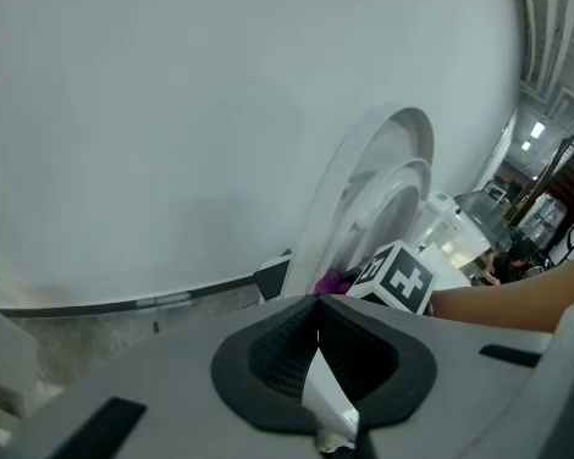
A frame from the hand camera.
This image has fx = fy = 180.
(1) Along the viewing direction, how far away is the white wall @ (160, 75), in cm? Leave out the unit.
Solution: 29
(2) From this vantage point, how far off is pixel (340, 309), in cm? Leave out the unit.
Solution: 9
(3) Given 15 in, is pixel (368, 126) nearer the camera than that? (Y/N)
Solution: Y
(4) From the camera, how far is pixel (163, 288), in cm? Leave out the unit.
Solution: 80
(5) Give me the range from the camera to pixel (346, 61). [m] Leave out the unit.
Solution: 0.40
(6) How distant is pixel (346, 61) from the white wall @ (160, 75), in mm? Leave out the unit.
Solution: 503
